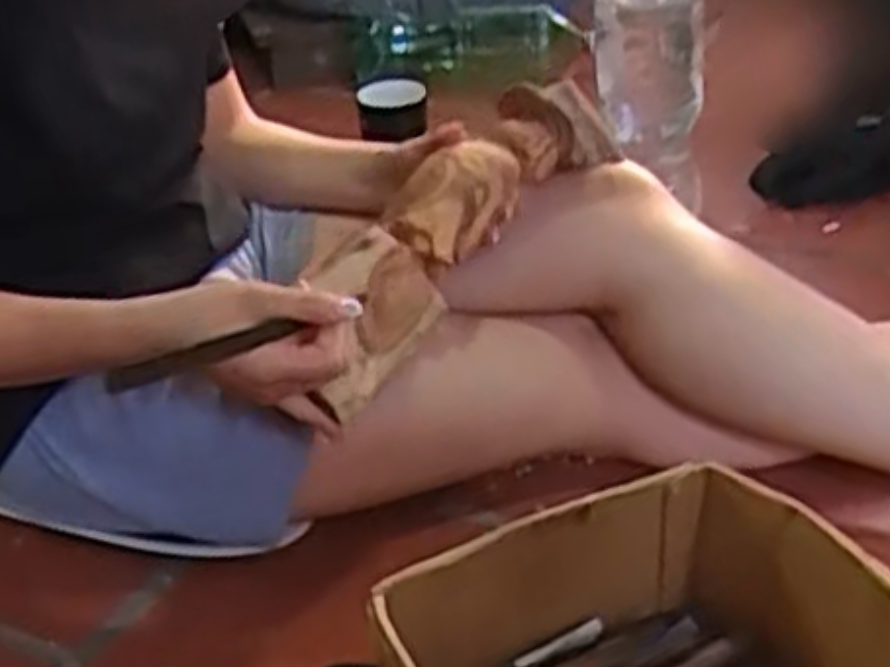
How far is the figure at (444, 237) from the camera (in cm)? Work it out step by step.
Opposite edges: (321, 401), (605, 123)
True size ~ 27.0 cm
Size in pixels = sqrt((605 - 321)**2 + (401 - 123)**2) = 397 px
Focal length ~ 1290 px
Distance = focal length * true size / size in pixels = 1290 * 27.0 / 397 = 87.7 cm
